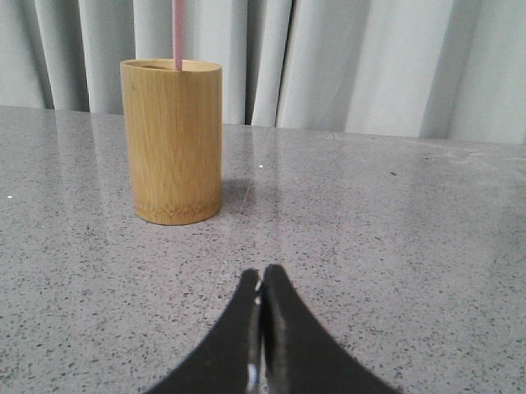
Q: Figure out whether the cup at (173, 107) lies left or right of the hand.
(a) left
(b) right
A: a
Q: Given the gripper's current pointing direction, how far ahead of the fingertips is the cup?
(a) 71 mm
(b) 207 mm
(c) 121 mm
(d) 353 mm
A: b
